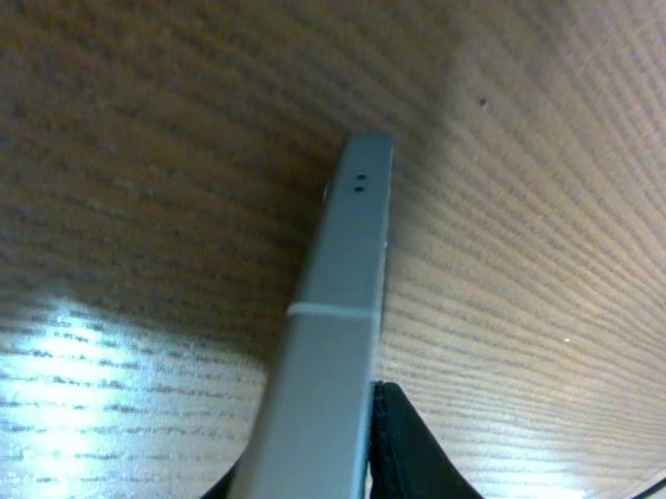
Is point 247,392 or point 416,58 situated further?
point 247,392

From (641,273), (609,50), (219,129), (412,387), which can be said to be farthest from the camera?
(641,273)

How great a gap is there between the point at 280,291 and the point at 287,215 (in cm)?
1.6

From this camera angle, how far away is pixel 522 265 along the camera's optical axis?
11.3 centimetres

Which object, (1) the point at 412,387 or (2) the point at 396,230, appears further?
(1) the point at 412,387

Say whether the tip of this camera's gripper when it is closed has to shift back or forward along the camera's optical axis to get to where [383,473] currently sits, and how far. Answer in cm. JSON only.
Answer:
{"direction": "back", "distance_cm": 3.1}

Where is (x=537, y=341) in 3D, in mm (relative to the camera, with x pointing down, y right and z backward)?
(29, 64, -140)

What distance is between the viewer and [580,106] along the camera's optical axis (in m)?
0.09

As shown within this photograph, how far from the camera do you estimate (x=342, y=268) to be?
0.06 meters

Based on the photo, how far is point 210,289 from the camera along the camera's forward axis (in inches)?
3.06

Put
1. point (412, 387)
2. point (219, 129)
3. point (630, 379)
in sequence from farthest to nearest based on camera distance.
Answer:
point (630, 379) → point (412, 387) → point (219, 129)

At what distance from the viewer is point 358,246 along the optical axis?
2.25 inches

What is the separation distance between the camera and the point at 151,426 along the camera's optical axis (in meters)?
0.09

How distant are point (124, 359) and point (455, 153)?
2.75 inches

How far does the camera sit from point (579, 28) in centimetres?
7.9

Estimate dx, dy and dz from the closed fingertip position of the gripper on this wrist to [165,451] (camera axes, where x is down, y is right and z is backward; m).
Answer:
(0.009, -0.036, -0.001)

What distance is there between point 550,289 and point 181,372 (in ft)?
0.33

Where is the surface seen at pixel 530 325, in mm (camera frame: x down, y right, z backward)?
(22, 59, -132)

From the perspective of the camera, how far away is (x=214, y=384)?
91 mm

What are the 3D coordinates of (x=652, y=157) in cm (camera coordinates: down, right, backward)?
(-2.3, 8.1, -11.1)

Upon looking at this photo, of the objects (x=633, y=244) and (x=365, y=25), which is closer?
(x=365, y=25)

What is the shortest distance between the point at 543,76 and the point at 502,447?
150 millimetres

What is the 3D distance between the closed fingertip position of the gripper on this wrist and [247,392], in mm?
19

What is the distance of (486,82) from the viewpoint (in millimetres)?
78

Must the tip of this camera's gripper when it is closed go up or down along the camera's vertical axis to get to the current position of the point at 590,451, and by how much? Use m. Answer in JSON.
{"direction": "down", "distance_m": 0.076}

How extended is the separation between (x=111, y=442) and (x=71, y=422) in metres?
0.01

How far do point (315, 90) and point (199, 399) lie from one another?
0.06m
